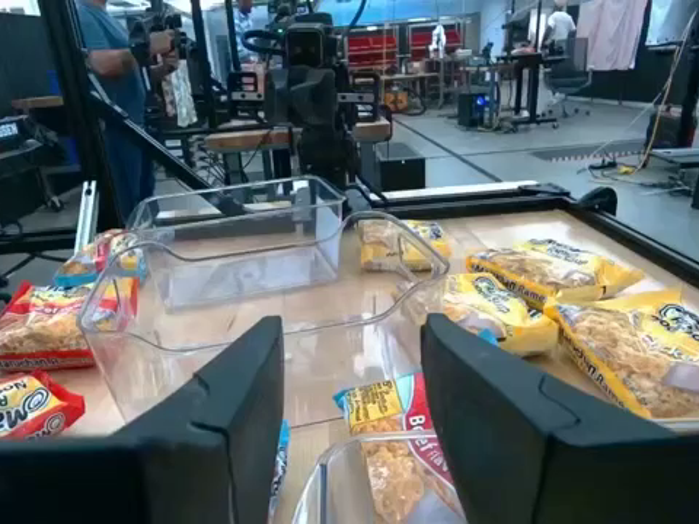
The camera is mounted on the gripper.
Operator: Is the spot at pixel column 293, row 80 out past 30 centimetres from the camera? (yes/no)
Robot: Yes
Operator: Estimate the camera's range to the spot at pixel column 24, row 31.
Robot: Roughly 382.4 centimetres from the viewpoint.
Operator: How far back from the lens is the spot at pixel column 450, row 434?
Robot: 9.1 centimetres, roughly.
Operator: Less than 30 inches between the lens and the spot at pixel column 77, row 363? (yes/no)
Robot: Yes
